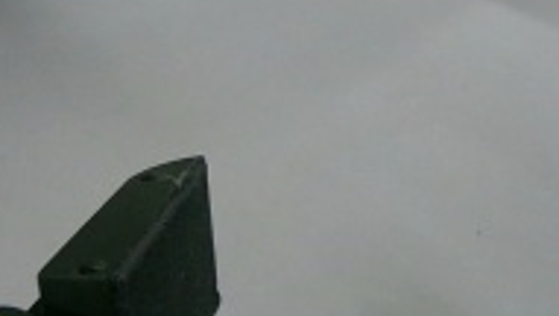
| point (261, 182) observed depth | 20 cm |
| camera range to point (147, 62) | 26 cm |
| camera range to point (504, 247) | 17 cm |
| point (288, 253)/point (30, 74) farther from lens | point (30, 74) |
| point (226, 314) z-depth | 17 cm |
